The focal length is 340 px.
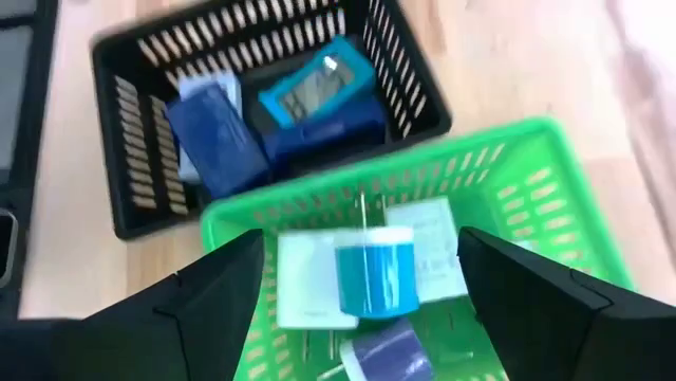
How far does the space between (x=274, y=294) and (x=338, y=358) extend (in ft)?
0.148

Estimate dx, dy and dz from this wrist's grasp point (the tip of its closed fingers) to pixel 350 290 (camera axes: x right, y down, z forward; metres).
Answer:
(-0.005, 0.024, 0.033)

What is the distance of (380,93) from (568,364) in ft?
0.547

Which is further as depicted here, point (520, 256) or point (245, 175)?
point (245, 175)

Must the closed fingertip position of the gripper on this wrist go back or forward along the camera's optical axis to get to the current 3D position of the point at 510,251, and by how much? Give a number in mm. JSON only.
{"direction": "back", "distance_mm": 24}

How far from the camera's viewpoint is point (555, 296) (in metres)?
0.067

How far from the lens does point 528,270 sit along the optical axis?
7.5 cm

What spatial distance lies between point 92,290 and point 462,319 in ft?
0.682

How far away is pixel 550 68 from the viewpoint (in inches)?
7.98

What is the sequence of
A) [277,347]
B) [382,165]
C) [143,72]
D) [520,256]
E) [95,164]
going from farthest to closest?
[95,164], [143,72], [277,347], [382,165], [520,256]

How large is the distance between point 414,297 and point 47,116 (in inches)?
10.46

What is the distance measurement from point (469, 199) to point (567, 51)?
0.112 m

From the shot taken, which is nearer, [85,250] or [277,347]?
[277,347]

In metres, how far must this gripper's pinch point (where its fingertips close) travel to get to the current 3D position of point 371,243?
0.030

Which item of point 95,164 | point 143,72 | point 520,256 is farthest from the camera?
point 95,164

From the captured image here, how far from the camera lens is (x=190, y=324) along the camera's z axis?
0.205 ft

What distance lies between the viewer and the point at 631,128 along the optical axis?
7.44 inches

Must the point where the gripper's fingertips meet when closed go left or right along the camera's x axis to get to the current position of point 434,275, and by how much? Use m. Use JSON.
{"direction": "right", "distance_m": 0.034}

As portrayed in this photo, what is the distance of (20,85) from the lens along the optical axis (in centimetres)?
24.3

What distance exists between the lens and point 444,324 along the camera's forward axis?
0.564ft

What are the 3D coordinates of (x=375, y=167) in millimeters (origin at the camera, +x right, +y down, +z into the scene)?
(16, -8, 142)

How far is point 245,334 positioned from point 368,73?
152 millimetres

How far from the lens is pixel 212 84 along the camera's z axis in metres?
0.189

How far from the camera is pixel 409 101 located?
0.558 feet

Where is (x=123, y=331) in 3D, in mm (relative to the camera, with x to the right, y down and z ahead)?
(-29, 19, 46)

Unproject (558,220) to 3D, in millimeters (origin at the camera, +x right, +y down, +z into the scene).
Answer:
(92, 14, 143)

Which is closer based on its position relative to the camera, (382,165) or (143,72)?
(382,165)
